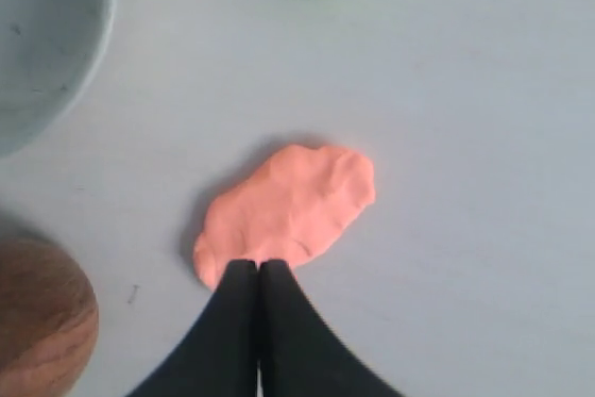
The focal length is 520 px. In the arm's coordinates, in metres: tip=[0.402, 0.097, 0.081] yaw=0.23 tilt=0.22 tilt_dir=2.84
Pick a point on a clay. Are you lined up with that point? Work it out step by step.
Clay: pixel (287, 213)
Spot straight below the gripper: (297, 183)
Gap right in the image ≈ -0.003 m
Gap up in the image ≈ -0.013 m
Image right, in the arm's axes = (cos(yaw), sin(yaw)) = (cos(0.23), sin(0.23)) = (0.974, 0.228)
Image up, in the arm's axes = (-sin(yaw), cos(yaw)) = (-0.228, 0.974)
Move = gap right · image right + gap up · image up = -0.003 · (0.974, 0.228) + (-0.013) · (-0.228, 0.974) = (0.000, -0.013) m
Goal = tip + move = (0.402, 0.097) + (0.000, -0.013) = (0.402, 0.084) m
Distance to move = √(0.000² + (-0.013)²) = 0.013 m
Lined up (within 0.02 m)? 0.013 < 0.02, so yes
